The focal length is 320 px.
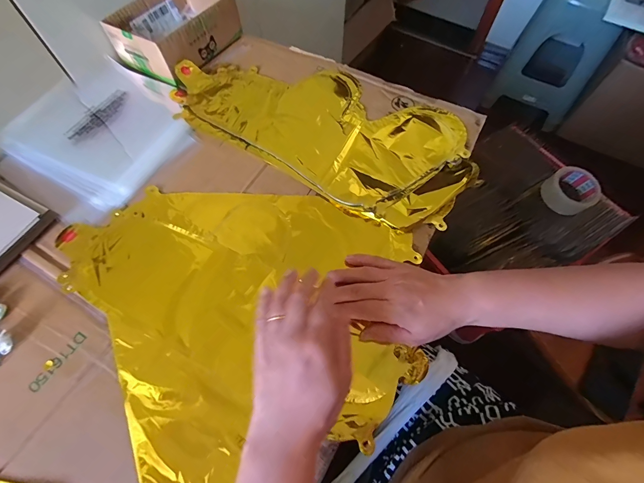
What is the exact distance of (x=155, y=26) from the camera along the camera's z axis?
0.57 metres

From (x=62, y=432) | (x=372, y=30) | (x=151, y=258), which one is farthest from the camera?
(x=372, y=30)

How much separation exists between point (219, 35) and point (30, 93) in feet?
1.17

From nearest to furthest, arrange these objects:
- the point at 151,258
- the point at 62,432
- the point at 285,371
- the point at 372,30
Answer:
the point at 285,371
the point at 62,432
the point at 151,258
the point at 372,30

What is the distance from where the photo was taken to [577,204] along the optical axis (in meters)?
0.70

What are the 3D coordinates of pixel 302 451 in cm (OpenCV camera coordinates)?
(-1.4, 14.8, 22.4)

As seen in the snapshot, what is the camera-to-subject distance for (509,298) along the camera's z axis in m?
0.33

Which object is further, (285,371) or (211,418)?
(211,418)

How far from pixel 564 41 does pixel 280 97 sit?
5.807 feet

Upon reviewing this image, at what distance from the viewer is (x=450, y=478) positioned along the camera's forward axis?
32.1 cm

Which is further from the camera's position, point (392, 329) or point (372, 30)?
point (372, 30)

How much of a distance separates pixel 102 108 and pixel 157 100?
0.10m

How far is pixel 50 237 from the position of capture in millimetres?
399

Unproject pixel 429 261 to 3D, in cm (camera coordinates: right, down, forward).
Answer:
(22.7, 4.3, 67.2)

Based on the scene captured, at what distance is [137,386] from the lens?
0.32 meters

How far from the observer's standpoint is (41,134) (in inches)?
19.83

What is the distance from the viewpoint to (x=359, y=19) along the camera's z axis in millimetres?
1626

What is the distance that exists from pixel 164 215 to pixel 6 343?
0.20 metres

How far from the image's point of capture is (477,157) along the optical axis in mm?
753

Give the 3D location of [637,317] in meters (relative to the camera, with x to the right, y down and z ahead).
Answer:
(0.292, 0.070, 0.293)

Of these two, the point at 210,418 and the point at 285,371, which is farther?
the point at 210,418

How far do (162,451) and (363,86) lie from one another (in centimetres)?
55.6

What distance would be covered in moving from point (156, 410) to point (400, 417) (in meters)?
0.36
